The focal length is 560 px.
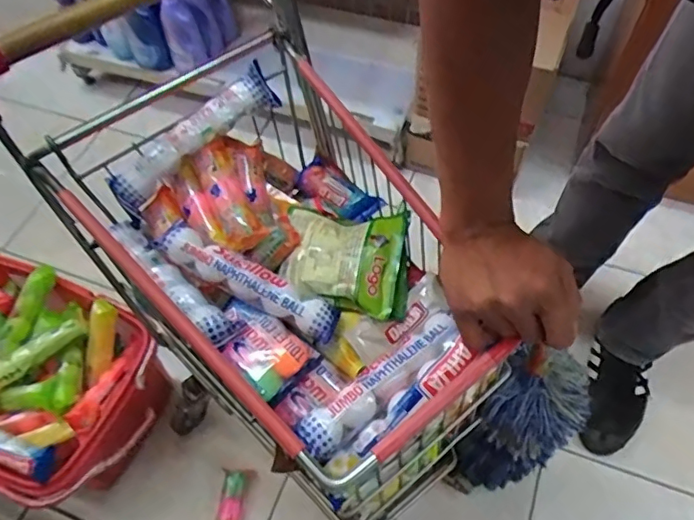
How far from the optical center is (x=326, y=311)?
547 millimetres

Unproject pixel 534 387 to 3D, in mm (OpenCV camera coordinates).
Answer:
(197, 134, 588)

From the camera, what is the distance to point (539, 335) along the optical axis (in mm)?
457

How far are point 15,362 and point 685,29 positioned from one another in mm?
989

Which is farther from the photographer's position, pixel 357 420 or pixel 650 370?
pixel 650 370

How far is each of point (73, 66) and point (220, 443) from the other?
3.691 ft

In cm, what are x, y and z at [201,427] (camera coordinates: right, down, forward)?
(-26.2, 30.1, 100.5)

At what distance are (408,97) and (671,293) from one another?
83.6cm

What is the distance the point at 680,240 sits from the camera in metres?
1.11

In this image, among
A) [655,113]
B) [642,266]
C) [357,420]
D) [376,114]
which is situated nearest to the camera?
[357,420]

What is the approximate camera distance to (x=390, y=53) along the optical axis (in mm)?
1415

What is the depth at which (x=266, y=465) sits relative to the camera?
0.97 metres

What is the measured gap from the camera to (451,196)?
1.512ft

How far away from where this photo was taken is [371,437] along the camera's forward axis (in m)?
0.48

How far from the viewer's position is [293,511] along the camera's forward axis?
91.0 cm

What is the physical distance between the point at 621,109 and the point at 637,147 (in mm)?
51

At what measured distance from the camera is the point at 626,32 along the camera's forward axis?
958 millimetres

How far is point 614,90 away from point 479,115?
0.77 m

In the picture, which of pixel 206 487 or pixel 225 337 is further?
pixel 206 487

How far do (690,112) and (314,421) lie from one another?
1.723 ft

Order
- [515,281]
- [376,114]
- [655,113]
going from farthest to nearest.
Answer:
[376,114], [655,113], [515,281]

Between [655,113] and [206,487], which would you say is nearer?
[655,113]

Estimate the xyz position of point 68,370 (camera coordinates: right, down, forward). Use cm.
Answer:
(-44.1, 17.5, 88.5)
